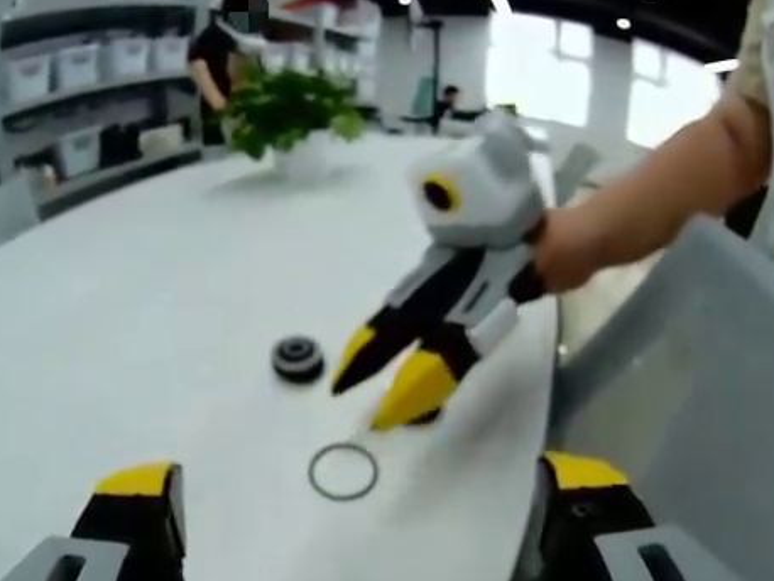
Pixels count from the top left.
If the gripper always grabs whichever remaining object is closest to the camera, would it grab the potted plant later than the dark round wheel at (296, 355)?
yes
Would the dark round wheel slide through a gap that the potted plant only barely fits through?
yes
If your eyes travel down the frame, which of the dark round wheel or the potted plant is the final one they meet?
the dark round wheel
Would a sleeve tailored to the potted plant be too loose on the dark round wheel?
yes
